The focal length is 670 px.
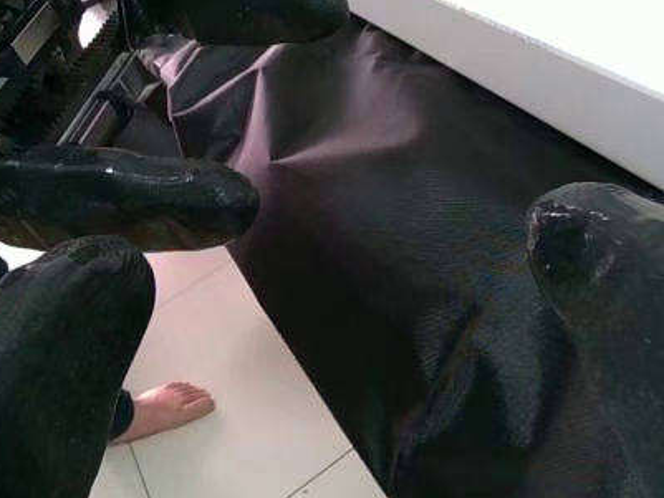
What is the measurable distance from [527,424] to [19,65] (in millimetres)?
155

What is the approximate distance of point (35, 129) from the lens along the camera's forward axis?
171mm

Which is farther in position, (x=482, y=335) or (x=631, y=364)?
(x=482, y=335)

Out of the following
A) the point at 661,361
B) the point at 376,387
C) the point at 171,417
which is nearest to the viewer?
the point at 661,361

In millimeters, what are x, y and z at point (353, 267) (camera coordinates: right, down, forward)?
(6, 6, 221)

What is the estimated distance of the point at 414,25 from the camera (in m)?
0.304

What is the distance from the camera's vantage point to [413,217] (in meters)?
0.212

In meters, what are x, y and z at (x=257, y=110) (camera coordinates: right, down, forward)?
(-0.035, -0.065, 0.304)

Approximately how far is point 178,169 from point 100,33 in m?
0.083

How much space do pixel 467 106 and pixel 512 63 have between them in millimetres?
23

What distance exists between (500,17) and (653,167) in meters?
0.088

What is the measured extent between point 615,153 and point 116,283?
165 millimetres

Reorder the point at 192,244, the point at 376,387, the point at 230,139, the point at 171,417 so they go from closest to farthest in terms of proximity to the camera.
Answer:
the point at 192,244 → the point at 376,387 → the point at 230,139 → the point at 171,417

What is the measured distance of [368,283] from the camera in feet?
0.703

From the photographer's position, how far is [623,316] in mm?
82

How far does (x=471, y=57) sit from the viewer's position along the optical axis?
0.267m

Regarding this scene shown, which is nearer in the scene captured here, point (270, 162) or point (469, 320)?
point (469, 320)

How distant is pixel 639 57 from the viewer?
0.710 feet

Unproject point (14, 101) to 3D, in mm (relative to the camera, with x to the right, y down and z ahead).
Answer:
(-83, -38, 165)

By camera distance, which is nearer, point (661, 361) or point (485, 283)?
point (661, 361)

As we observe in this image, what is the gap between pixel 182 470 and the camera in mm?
958

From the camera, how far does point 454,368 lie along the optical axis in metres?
0.180

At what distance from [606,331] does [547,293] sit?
0.018 m
